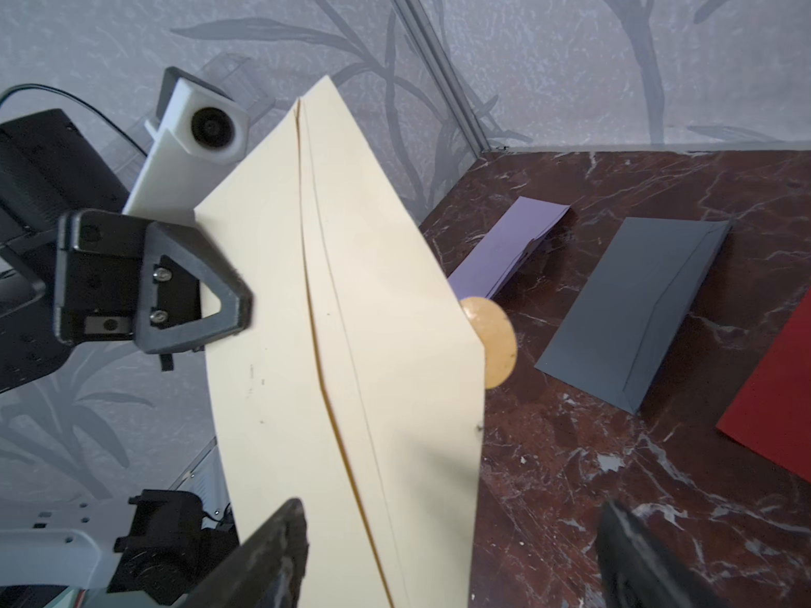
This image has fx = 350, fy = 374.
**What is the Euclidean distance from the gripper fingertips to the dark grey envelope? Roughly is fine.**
33cm

